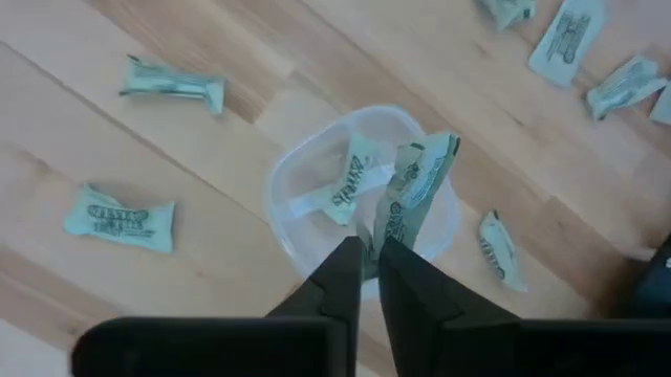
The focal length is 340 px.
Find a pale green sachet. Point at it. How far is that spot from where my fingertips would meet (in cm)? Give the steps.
Where the fingertips would meet: at (369, 248), depth ≈ 10.9 cm
Pale green sachet: at (101, 219), depth ≈ 19.4 cm
Forward = object depth - fingertip depth = 19.4 - 10.9 = 8.5 cm
Right of the fingertips ≈ -14.6 cm
Down from the fingertips ≈ -0.2 cm
Total distance = √(forward² + right² + down²) = √(8.5² + (-14.6)² + (-0.2)²) = 16.9 cm
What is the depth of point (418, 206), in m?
0.104
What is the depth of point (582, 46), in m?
0.235
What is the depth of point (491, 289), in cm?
24.3
